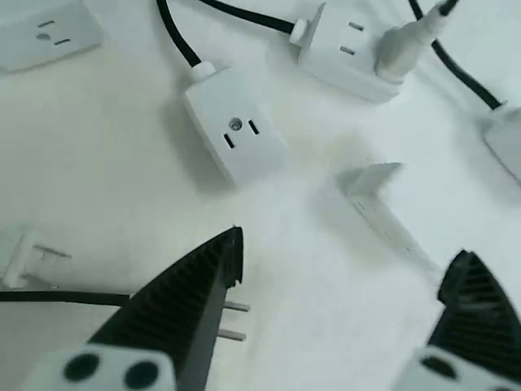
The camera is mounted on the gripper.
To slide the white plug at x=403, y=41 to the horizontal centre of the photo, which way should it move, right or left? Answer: left
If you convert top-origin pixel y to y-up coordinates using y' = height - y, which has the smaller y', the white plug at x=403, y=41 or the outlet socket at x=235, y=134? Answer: the outlet socket
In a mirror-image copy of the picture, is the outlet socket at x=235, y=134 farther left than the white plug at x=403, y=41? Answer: no
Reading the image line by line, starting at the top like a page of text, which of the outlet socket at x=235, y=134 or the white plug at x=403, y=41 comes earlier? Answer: the white plug
